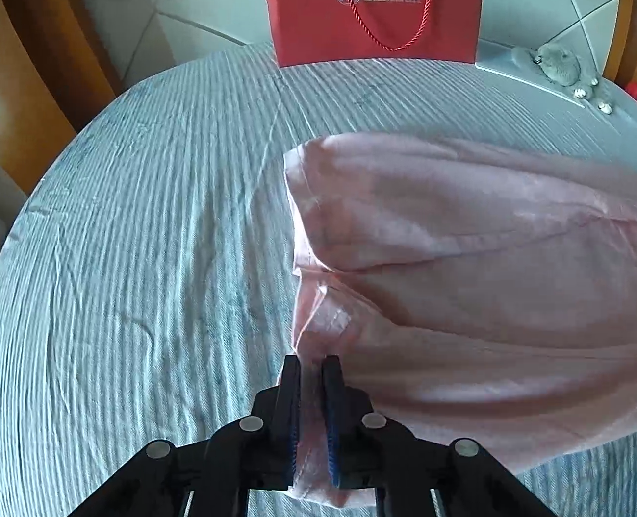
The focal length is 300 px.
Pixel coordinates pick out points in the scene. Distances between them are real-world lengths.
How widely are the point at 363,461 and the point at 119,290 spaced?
178 mm

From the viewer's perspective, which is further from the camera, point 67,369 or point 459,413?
point 67,369

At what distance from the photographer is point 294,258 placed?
0.158 m

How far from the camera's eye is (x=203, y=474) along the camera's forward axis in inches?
2.00

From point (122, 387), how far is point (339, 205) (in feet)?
0.504

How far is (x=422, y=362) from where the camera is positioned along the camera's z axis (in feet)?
0.378

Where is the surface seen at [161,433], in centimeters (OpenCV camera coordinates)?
(-7.9, 8.6, 11.8)

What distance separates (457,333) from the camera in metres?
0.124

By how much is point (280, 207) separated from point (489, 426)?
163mm

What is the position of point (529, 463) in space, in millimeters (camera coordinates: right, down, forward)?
(94, 86, 85)

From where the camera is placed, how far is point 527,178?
16.1 cm

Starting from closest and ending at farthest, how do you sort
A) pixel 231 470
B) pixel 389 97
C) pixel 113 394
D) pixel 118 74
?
1. pixel 231 470
2. pixel 113 394
3. pixel 389 97
4. pixel 118 74

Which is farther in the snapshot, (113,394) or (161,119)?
(161,119)

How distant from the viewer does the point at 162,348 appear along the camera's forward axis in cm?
14.2

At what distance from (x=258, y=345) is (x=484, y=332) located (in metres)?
0.109

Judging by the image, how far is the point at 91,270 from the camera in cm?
17.9

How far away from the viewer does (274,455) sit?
0.063 meters
